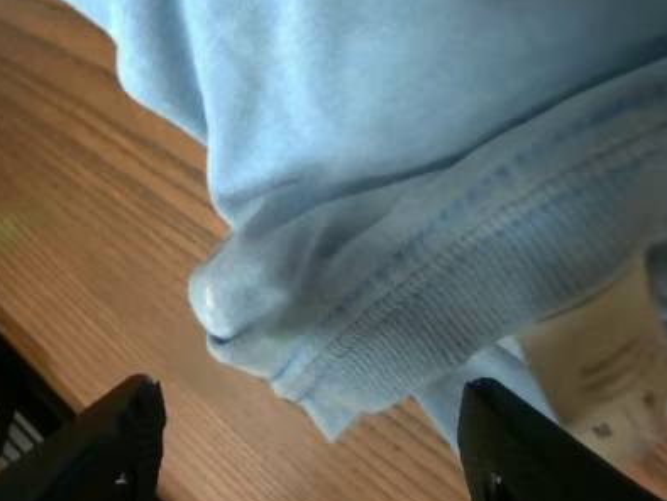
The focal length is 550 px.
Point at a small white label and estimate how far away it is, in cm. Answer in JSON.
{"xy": [598, 352], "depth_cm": 8.6}
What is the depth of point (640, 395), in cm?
8.5
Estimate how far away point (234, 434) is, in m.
0.219
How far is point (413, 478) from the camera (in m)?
0.181
